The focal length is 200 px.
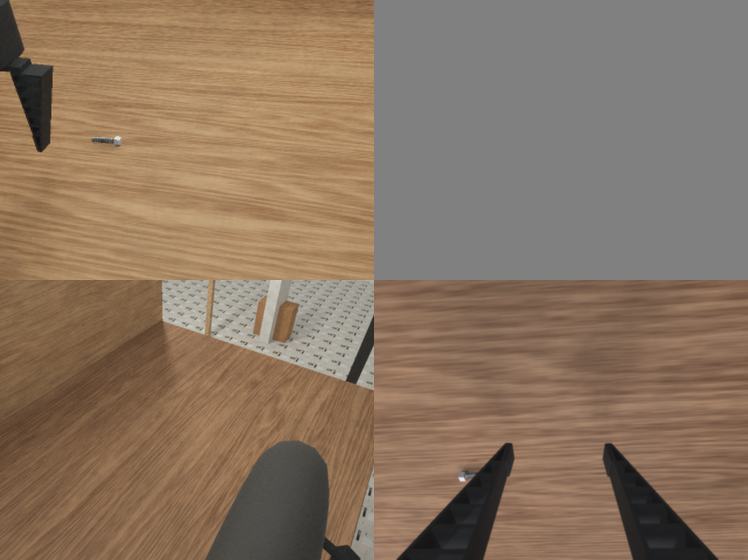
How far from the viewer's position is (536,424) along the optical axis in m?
0.172

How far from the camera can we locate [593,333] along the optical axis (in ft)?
0.439

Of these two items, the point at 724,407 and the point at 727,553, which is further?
the point at 727,553

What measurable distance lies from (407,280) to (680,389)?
0.650 ft

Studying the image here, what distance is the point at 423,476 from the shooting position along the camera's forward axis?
0.682ft

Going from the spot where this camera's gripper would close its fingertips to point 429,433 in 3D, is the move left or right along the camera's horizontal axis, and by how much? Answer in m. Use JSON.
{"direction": "left", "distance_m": 0.117}

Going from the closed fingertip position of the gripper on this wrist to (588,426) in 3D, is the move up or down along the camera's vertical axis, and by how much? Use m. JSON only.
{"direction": "up", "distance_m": 0.019}

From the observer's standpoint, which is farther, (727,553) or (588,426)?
(727,553)

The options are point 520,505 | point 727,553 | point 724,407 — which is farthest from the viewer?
point 727,553

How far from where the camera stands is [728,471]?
19.6 cm

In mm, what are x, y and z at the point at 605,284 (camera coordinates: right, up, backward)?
(27, 82, -120)

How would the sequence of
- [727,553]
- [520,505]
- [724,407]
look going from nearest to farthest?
[724,407] → [520,505] → [727,553]

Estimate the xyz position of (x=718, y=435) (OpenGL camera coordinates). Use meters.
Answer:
(0.138, -0.014, -0.174)

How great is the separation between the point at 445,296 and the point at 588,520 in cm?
25.5

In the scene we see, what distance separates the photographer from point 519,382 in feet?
0.500

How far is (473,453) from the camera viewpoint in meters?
0.190

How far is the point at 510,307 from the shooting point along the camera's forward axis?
0.127 m

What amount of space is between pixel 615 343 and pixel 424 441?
7.32 inches

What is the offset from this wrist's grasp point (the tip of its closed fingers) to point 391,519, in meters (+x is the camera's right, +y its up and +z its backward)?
(-0.209, -0.099, -0.091)

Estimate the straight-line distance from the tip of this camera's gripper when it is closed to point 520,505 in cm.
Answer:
11.3

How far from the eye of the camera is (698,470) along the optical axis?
196mm

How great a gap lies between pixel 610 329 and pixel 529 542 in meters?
0.276

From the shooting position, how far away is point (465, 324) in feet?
0.434

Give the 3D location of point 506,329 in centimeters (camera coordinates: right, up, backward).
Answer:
(-3.7, 6.1, -13.3)

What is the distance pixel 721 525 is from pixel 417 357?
361 millimetres

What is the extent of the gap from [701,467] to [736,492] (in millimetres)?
60
